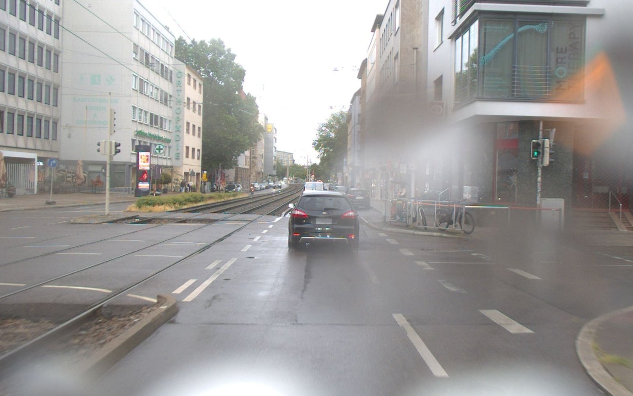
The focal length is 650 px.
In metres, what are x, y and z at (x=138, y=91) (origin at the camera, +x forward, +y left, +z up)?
(71.06, 19.42, 11.06)

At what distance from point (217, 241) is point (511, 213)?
433 inches

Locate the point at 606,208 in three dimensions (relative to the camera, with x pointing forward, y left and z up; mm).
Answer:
(23579, -10738, -350)

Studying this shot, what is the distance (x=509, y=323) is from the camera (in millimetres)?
7665

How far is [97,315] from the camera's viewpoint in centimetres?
838

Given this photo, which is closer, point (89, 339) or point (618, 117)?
point (89, 339)

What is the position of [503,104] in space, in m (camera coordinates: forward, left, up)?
(22.05, -6.46, 3.08)

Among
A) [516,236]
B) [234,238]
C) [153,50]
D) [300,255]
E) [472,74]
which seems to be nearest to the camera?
[300,255]

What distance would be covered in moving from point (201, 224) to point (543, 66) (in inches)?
545

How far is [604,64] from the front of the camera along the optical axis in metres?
21.9

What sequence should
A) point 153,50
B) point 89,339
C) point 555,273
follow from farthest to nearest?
point 153,50, point 555,273, point 89,339

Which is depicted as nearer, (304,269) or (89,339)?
(89,339)

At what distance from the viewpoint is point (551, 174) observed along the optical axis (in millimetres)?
22877

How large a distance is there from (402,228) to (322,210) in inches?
359

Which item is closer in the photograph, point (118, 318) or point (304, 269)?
point (118, 318)

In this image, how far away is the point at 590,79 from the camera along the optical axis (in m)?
22.0

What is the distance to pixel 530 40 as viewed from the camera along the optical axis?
2216cm

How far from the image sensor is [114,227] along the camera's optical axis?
22.8 metres

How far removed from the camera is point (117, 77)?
68.5m

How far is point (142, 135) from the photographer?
7217 cm

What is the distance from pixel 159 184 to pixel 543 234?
6026cm

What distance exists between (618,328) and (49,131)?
219 ft

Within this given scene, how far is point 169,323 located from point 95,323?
1.21 meters
